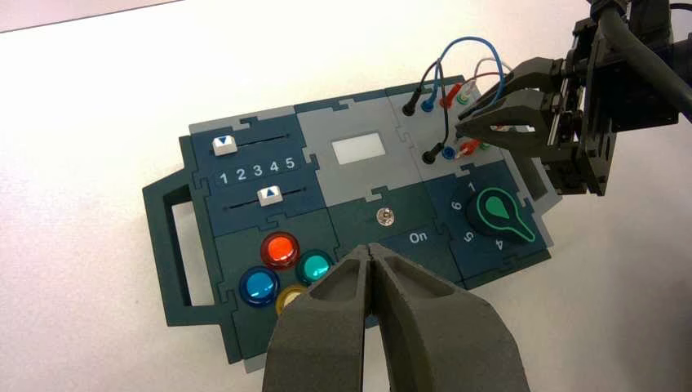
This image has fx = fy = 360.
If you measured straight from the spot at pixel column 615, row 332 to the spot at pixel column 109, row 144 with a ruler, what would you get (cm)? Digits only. 60.5
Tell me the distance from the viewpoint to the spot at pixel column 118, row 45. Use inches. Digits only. 16.3
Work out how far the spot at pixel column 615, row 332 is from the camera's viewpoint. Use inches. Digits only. 15.9
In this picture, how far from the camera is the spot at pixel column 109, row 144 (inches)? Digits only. 14.8
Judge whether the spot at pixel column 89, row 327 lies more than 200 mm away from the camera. yes
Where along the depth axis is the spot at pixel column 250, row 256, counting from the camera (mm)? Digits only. 293
